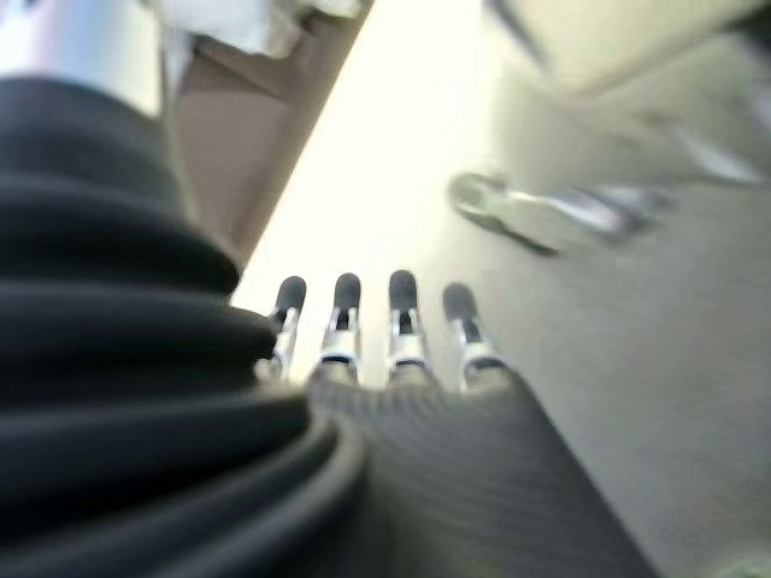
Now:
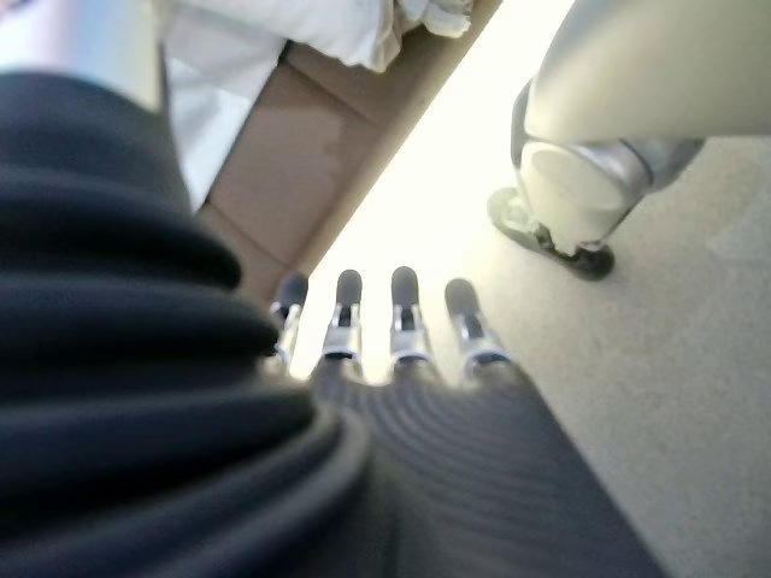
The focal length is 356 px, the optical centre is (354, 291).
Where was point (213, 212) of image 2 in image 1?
hidden
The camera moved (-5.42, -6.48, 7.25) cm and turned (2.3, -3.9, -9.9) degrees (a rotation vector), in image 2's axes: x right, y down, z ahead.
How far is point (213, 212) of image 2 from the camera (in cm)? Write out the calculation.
In image 1: hidden, so can't triangulate
Depth ≈ 48.6 cm
